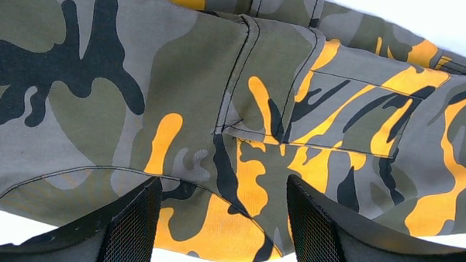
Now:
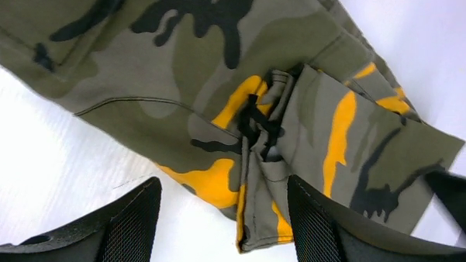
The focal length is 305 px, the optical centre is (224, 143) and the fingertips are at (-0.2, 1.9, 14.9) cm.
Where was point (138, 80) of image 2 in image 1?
[31, 162]
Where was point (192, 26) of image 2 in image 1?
[69, 91]
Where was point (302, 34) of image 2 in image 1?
[200, 50]
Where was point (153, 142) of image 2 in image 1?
[72, 213]
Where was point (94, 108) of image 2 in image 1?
out of view
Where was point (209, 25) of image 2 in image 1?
[91, 81]
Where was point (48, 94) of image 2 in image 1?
out of view
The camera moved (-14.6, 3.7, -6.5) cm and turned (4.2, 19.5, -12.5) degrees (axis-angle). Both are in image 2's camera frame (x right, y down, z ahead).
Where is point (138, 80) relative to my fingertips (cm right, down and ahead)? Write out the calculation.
Match in image 1: (31, 162)
Lens distortion: small
Without the rotation = (31, 162) rotated by (-4.2, -19.5, 12.5) degrees = (-166, 123)
Shift in x = -166 - 138 = -304 px
Pixels from centre = -166 - 224 = -390 px
Depth = (focal length * move right - pixels from centre * move ahead) / shift = (305 * (-14.6) - (-390) * (-6.5)) / (-304) = (-4453 - 2535) / (-304) = -6988 / (-304) = 23.0 cm
Right of the camera = (x - centre x) * depth / focal length = (138 - 224) * 23.0 / 305 = -6.5 cm
Down from the camera = (y - centre y) * depth / focal length = (80 - 143) * 23.0 / 305 = -4.8 cm
From the fingertips = (right, down, depth) - fingertips = (-6.5, -4.8, 23.0) - (-0.2, 1.9, 14.9) = (-6.3, -6.7, 8.1) cm
Is that point where the fingertips would close? no
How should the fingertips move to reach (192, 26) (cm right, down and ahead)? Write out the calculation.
Match in image 1: (69, 91)
Lens distortion: small
Without the rotation = (69, 91) rotated by (-4.2, -19.5, 12.5) degrees = (-72, 49)
Shift in x = -72 - 192 = -264 px
Pixels from centre = -72 - 224 = -296 px
Depth = (focal length * move right - pixels from centre * move ahead) / shift = (305 * (-14.6) - (-296) * (-6.5)) / (-264) = (-4453 - 1924) / (-264) = -6377 / (-264) = 24.2 cm
Right of the camera = (x - centre x) * depth / focal length = (192 - 224) * 24.2 / 305 = -2.5 cm
Down from the camera = (y - centre y) * depth / focal length = (26 - 143) * 24.2 / 305 = -9.3 cm
From the fingertips = (right, down, depth) - fingertips = (-2.5, -9.3, 24.2) - (-0.2, 1.9, 14.9) = (-2.3, -11.2, 9.3) cm
Is that point where the fingertips would close? no
